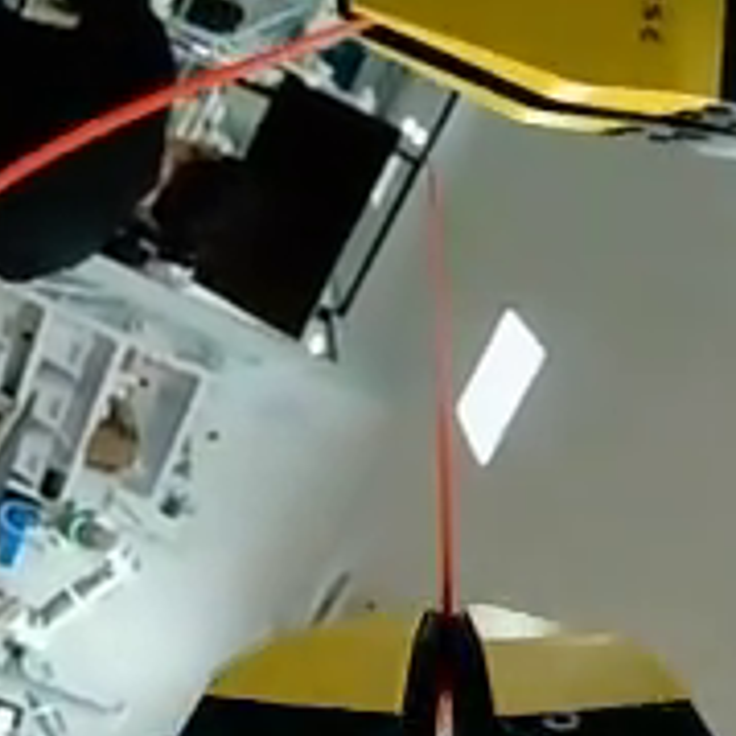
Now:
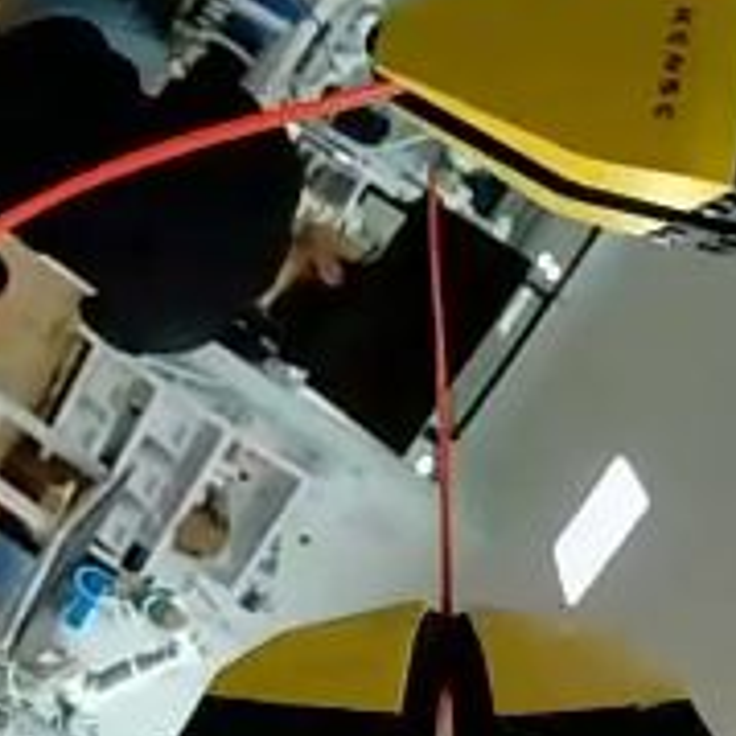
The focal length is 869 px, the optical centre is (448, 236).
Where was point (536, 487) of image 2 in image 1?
[429, 349]
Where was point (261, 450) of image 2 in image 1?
[156, 354]
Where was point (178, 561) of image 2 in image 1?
[95, 479]
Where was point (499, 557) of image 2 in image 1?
[399, 420]
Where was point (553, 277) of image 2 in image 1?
[419, 142]
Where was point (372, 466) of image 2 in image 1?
[268, 353]
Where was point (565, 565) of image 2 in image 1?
[469, 422]
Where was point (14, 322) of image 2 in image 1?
out of view
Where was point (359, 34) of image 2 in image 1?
out of view
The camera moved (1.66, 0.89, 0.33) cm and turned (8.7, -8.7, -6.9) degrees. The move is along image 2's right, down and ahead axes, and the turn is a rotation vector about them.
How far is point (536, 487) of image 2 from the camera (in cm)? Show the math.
In image 1: (429, 349)
Lens distortion: too large to triangulate
Estimated depth ≈ 473.9 cm
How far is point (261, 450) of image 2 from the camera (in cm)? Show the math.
In image 1: (156, 354)
Lens distortion: too large to triangulate
Estimated depth ≈ 444.2 cm
